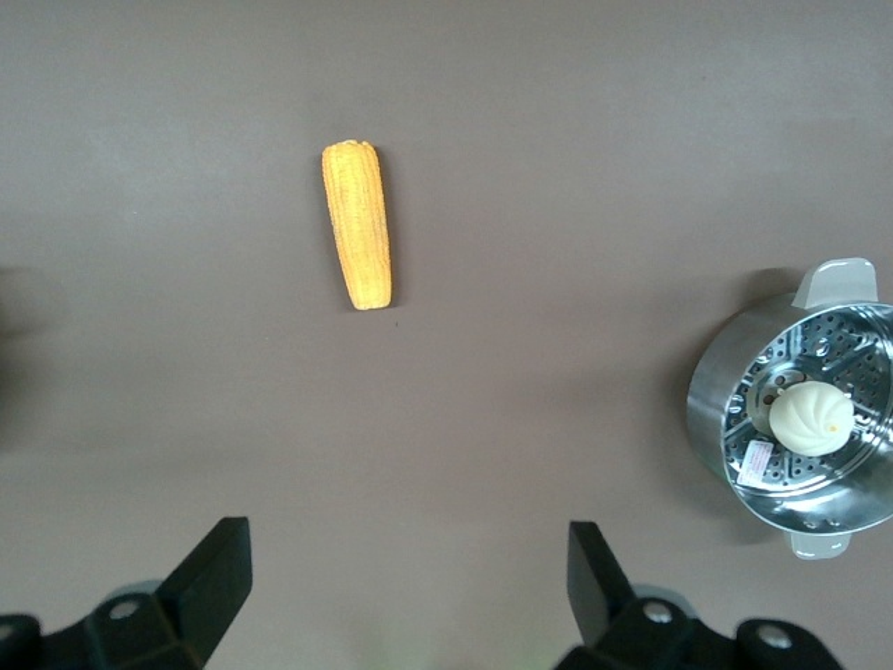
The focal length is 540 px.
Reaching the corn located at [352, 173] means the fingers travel 0.073 m to the left, 0.167 m up and 0.339 m forward.
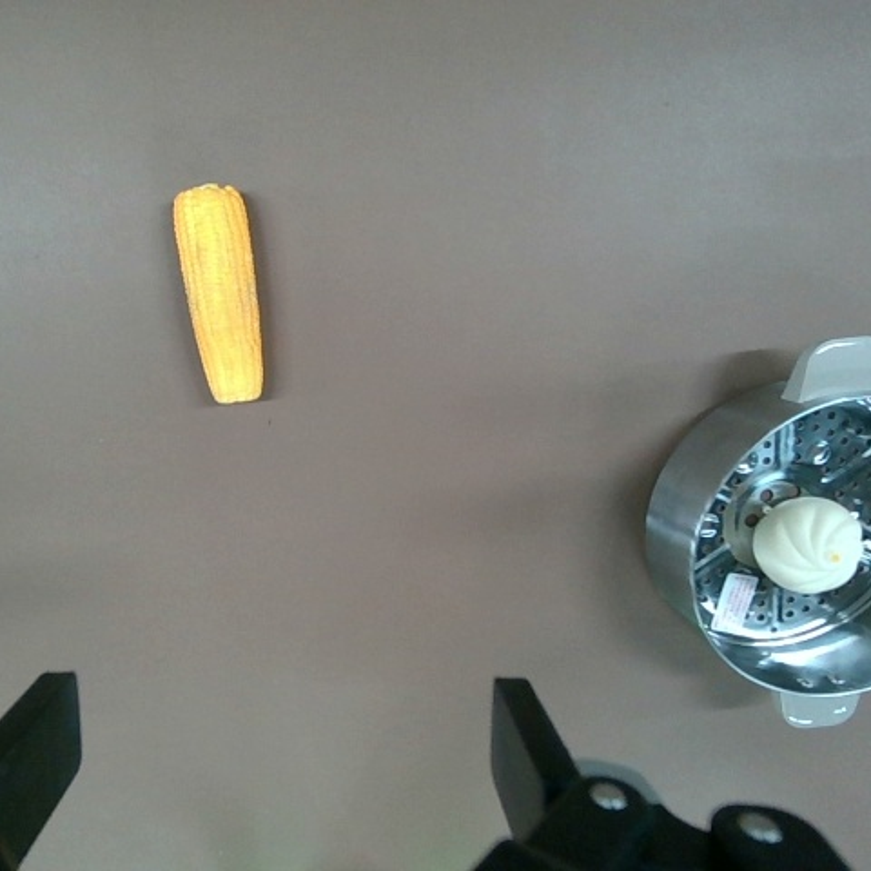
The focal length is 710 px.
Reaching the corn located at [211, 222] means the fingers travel 0.073 m to the left, 0.170 m up and 0.342 m forward.
